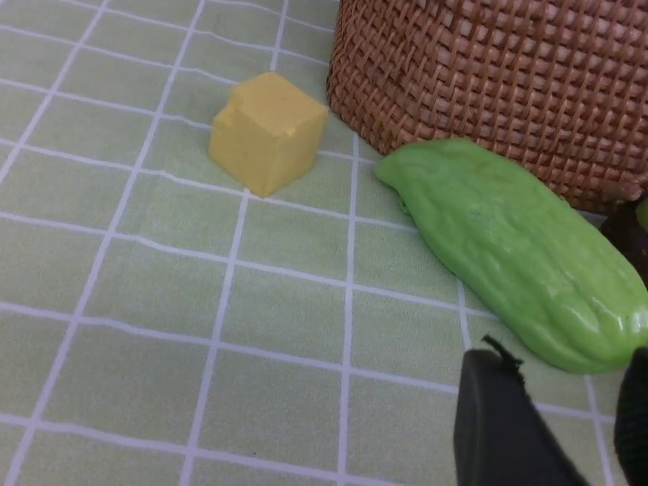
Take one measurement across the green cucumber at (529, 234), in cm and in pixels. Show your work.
True size ≈ 5.1 cm
Edge pixels: (473, 292), (563, 200)
Size in the image = √((563 − 473)² + (292 − 200)²) = 129 px
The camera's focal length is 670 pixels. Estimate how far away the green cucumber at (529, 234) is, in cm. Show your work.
Depth = focal length × true size / size in the image = 670 × 5.1 / 129 = 26.5 cm
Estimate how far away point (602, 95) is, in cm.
29.0
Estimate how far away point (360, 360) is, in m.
0.249
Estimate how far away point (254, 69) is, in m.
0.368
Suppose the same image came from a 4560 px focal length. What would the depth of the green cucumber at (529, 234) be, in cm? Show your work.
Depth = focal length × true size / size in the image = 4560 × 5.1 / 129 = 180.3 cm
